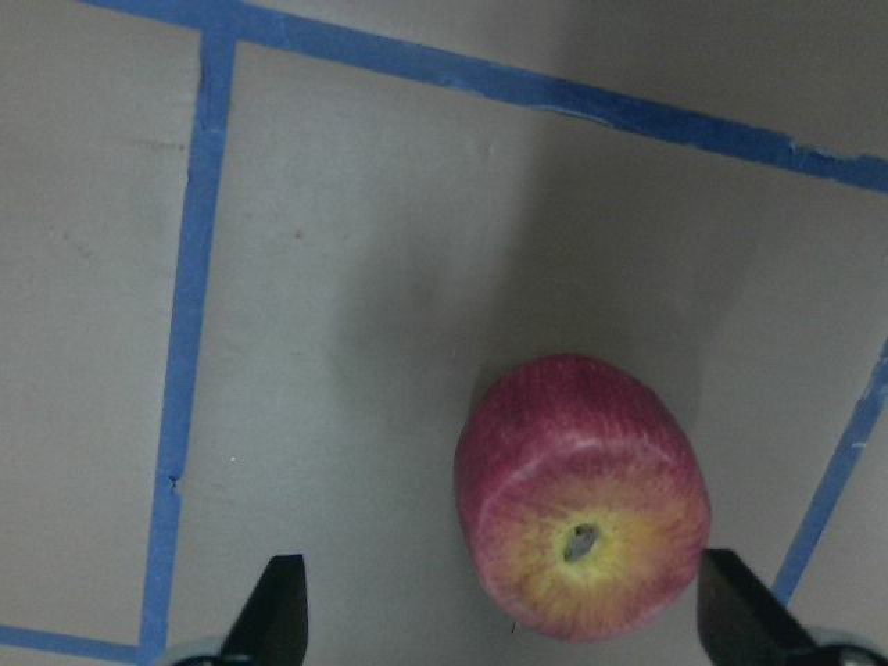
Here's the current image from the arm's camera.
Right now, the red apple is 3 cm from the gripper tips.
